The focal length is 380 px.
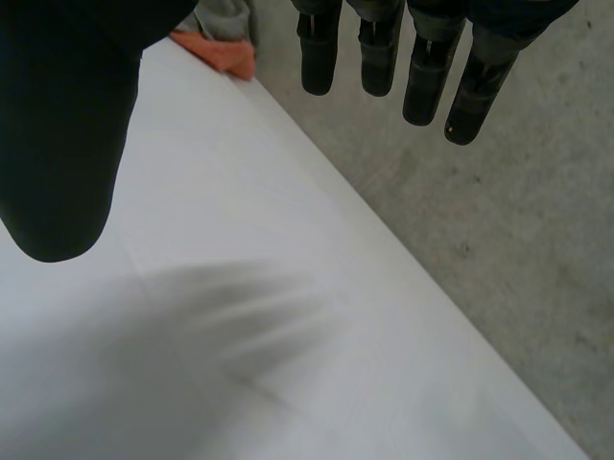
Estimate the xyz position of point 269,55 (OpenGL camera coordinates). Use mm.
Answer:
(-79, 391, -855)

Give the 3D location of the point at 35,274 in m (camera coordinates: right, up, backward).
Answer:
(-0.124, -0.022, -0.173)

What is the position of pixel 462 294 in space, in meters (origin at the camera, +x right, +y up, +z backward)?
(0.268, -0.114, -0.634)

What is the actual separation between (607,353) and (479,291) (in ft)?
0.600

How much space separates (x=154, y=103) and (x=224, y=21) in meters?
0.366

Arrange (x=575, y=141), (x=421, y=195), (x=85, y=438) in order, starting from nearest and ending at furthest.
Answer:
(x=85, y=438), (x=575, y=141), (x=421, y=195)

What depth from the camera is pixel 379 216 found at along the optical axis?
0.713 meters

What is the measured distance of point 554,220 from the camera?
0.567 metres

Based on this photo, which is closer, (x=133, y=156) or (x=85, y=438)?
(x=85, y=438)

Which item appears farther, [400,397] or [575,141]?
[575,141]

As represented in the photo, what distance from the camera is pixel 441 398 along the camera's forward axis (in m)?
0.353

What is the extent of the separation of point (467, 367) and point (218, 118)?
0.440 meters

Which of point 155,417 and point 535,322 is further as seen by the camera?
point 535,322

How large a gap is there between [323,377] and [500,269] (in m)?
0.461

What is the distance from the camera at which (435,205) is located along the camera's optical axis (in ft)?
2.165

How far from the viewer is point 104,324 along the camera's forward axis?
0.587 ft

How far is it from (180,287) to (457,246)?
0.530m

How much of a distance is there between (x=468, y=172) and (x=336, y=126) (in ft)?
0.892

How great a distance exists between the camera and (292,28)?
32.40 inches

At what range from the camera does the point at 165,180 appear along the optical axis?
0.301 m

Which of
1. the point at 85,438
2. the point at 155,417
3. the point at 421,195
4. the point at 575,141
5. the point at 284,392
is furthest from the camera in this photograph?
the point at 421,195

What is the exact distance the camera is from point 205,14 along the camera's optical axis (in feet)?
2.141

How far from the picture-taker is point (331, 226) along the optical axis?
0.482m
